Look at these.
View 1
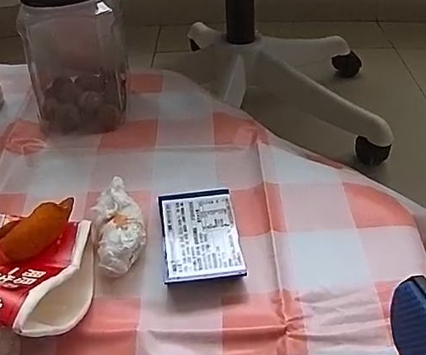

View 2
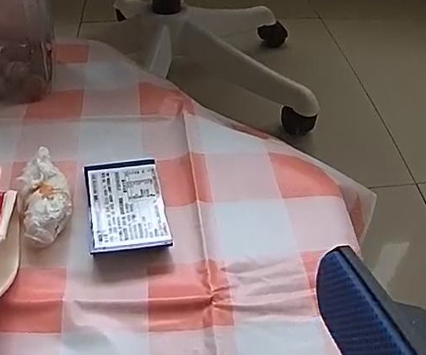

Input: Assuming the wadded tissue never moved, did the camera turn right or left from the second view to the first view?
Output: left
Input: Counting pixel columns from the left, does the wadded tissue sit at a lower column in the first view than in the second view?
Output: no
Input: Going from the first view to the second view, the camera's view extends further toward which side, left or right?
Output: right
